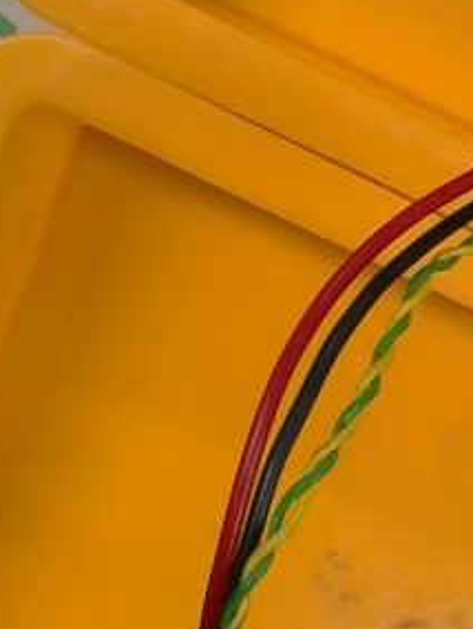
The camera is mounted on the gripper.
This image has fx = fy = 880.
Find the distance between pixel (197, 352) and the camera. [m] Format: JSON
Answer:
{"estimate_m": 0.267}
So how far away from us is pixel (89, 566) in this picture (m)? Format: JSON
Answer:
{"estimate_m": 0.290}
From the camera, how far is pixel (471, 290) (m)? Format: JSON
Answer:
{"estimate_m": 0.192}
